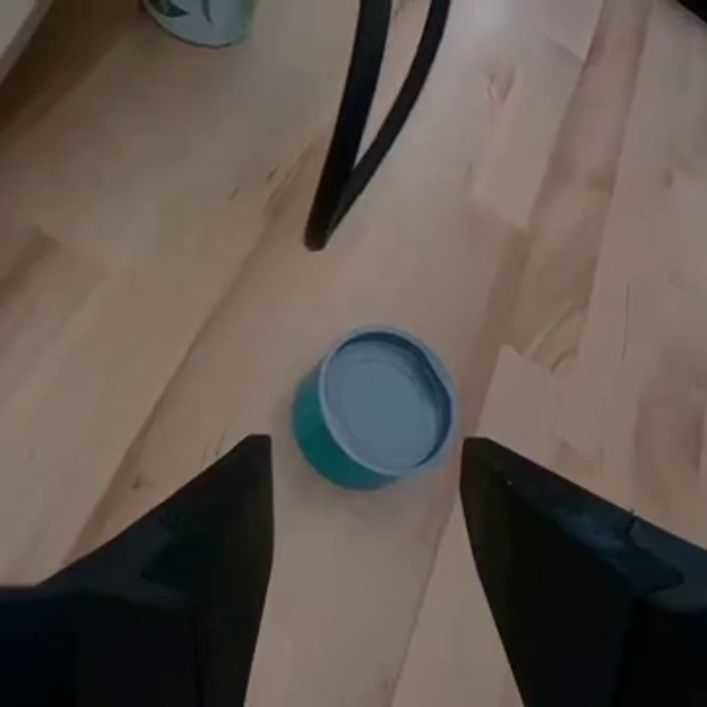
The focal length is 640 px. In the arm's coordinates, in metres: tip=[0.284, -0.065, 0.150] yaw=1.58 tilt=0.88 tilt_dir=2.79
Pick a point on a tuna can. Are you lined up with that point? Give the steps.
Tuna can: at (374, 405)
Spot straight below the gripper: (184, 582)
Gap right in the picture ≈ 0.068 m
Gap up in the picture ≈ 0.071 m
Picture right, in the arm's axes = (cos(yaw), sin(yaw)) = (cos(1.58), sin(1.58)) = (-0.009, 1.000)
Picture up, in the arm's axes = (-sin(yaw), cos(yaw)) = (-1.000, -0.009)
Move = gap right × picture right + gap up × picture up = 0.068 × (-0.009, 1.000) + 0.071 × (-1.000, -0.009) = (-0.072, 0.067) m
Target = tip + move = (0.284, -0.065) + (-0.072, 0.067) = (0.212, 0.002) m
Length of the move = √((-0.072)² + 0.067²) = 0.098 m
Lined up (within 0.02 m)? 0.098 ≥ 0.02, so no
